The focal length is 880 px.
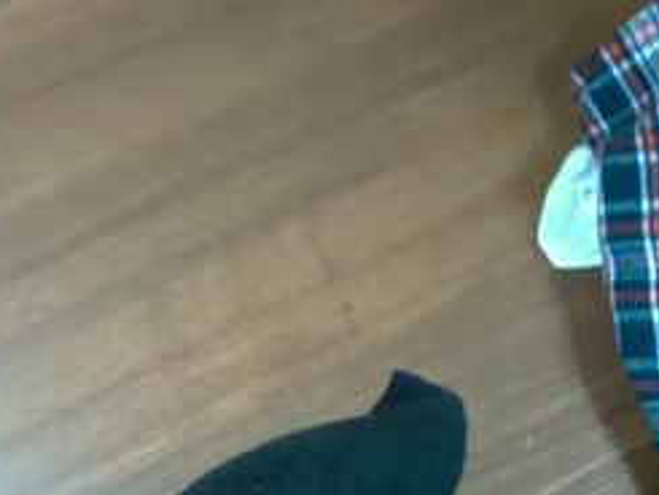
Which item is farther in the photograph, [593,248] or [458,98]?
[458,98]

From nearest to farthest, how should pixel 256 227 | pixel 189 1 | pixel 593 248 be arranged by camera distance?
pixel 593 248
pixel 256 227
pixel 189 1

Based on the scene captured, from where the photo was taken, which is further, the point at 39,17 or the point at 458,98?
the point at 39,17

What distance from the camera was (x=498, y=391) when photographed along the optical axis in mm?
498

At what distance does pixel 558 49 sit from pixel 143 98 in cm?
28.8

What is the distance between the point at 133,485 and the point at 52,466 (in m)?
0.05

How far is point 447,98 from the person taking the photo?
581 millimetres

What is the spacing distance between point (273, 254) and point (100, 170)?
0.457 feet

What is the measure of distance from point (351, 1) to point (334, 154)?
12.6 cm

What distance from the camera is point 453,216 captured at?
54.5 centimetres

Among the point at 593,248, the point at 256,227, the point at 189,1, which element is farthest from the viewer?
the point at 189,1

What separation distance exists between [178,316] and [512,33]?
0.964 ft

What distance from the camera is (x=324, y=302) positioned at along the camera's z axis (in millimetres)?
535

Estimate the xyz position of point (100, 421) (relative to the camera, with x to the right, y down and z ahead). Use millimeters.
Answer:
(-136, 104, 524)

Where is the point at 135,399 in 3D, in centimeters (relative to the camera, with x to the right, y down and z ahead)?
(-11.6, 9.1, 52.6)

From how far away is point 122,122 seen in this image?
0.61 metres

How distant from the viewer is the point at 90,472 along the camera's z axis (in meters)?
0.51

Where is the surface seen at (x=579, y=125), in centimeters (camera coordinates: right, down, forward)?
(16.2, -7.9, 56.0)

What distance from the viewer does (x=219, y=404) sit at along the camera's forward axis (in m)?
0.52

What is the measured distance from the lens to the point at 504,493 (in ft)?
1.56

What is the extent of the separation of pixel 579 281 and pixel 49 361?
32.7 centimetres

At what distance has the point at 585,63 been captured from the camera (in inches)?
21.29

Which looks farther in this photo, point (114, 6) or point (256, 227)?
point (114, 6)
